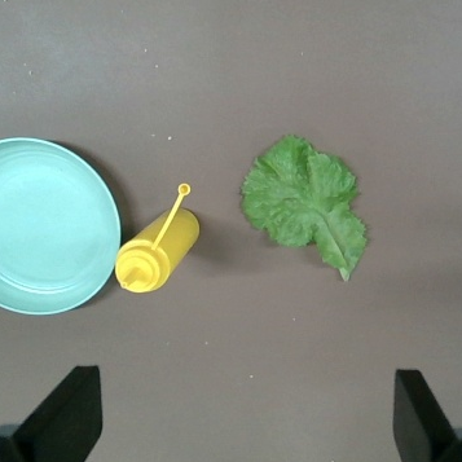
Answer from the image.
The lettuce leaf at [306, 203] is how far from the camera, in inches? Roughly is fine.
It's 21 in away.
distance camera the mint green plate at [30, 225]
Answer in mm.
It's 562 mm away.
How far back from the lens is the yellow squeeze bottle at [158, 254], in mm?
The depth is 418 mm.
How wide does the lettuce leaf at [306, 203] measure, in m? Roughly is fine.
roughly 0.14 m
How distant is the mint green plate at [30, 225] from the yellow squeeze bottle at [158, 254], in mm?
Around 232 mm.
